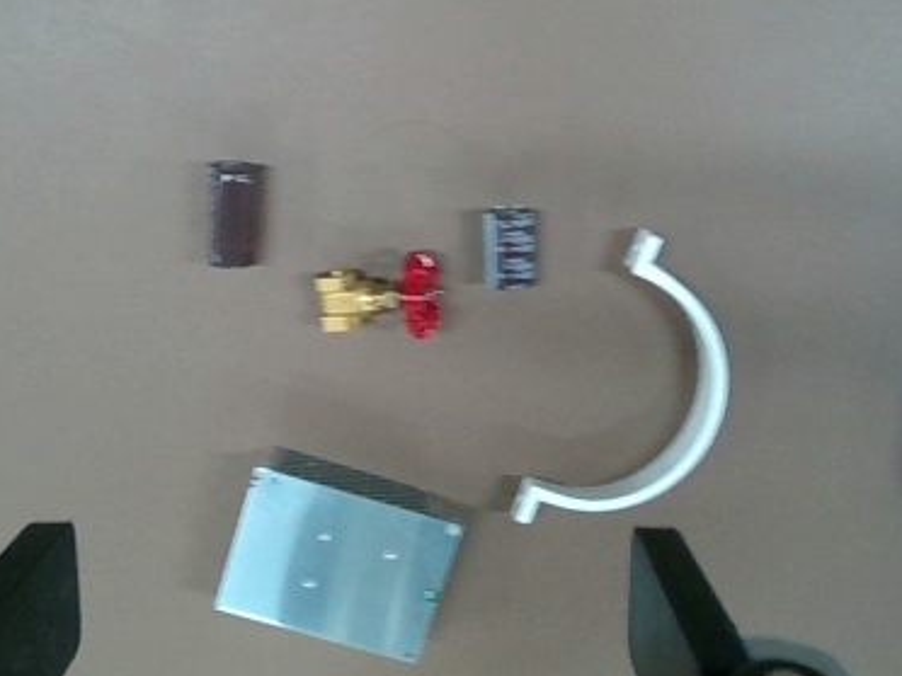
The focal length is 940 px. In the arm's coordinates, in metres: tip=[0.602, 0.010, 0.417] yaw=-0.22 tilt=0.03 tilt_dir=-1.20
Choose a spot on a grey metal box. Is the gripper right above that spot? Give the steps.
Grey metal box: pixel (345, 558)
Going straight down, the gripper lands at: (385, 247)
Offset right in the picture ≈ -0.028 m
Offset up in the picture ≈ -0.187 m
Picture right, in the arm's axes = (cos(yaw), sin(yaw)) = (cos(-0.22), sin(-0.22)) = (0.976, -0.218)
Picture up, in the arm's axes = (-sin(yaw), cos(yaw)) = (0.218, 0.976)
Move = offset right × picture right + offset up × picture up = -0.028 × (0.976, -0.218) + (-0.187) × (0.218, 0.976) = (-0.068, -0.176) m
Target = tip + move = (0.602, 0.010) + (-0.068, -0.176) = (0.534, -0.166) m
Distance to move = √((-0.068)² + (-0.176)²) = 0.189 m
Lined up (within 0.02 m)? 0.189 ≥ 0.02, so no
